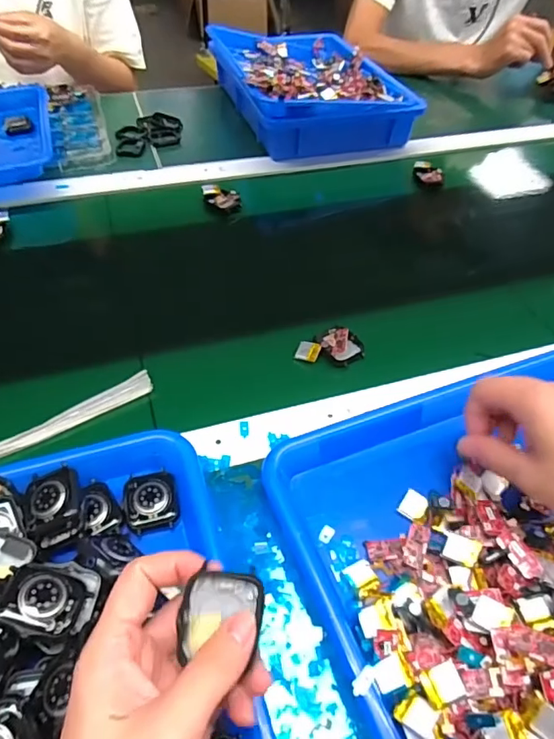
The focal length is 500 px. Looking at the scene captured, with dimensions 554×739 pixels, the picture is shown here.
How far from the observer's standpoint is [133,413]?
1.406ft

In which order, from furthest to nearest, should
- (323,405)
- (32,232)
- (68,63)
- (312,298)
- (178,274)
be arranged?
(312,298) → (178,274) → (68,63) → (32,232) → (323,405)

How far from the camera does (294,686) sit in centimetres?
30.1

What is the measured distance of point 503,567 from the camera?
32.0cm

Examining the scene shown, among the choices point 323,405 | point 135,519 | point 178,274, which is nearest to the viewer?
point 135,519

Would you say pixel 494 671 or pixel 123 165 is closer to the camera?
pixel 494 671

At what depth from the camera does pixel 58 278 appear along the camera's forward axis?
111.0 centimetres

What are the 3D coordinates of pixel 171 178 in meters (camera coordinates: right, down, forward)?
(-0.141, -0.256, 0.669)

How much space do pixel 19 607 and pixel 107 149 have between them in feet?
2.039

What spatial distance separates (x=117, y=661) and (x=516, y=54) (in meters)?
1.014

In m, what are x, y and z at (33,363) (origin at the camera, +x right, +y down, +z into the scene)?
(-0.566, -0.013, 1.157)

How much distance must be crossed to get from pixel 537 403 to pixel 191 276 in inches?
34.75

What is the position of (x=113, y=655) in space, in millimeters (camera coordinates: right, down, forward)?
(-70, 122, 213)

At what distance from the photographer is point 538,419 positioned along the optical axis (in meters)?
0.308

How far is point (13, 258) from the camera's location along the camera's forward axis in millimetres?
1088

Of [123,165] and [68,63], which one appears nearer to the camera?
[123,165]

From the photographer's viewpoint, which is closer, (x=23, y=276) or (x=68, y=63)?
(x=68, y=63)

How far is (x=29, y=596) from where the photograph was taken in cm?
27.7

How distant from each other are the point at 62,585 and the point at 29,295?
977 millimetres

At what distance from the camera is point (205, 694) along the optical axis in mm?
201

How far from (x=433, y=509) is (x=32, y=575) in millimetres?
266

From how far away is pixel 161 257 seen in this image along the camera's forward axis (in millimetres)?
1071

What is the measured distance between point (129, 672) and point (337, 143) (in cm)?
69.8
